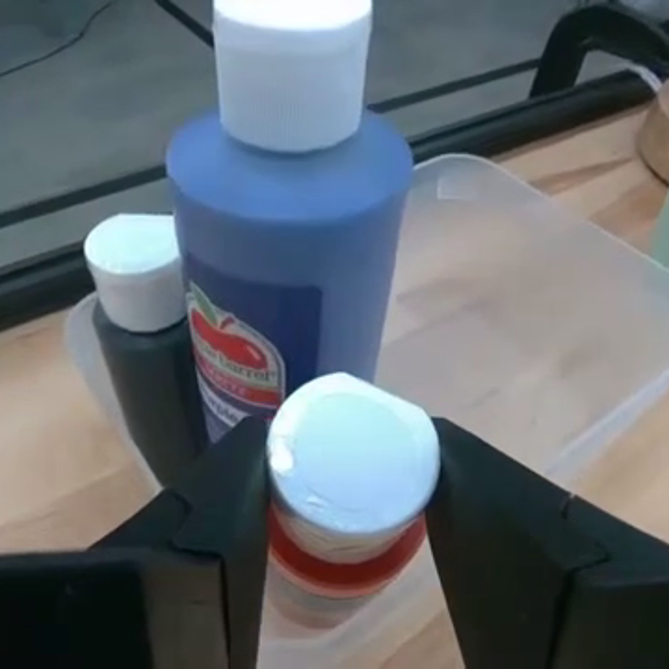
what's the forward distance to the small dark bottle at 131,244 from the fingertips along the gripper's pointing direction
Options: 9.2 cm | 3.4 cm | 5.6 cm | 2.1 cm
5.6 cm
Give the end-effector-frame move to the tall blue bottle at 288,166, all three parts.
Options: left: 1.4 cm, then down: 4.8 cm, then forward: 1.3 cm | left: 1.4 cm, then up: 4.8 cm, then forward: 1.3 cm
left: 1.4 cm, then up: 4.8 cm, then forward: 1.3 cm
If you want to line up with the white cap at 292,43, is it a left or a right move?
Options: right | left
left
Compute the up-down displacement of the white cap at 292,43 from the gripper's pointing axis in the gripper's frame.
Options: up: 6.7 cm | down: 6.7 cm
up: 6.7 cm
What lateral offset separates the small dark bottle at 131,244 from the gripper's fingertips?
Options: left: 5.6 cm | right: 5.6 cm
left: 5.6 cm
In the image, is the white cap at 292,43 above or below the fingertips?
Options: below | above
above
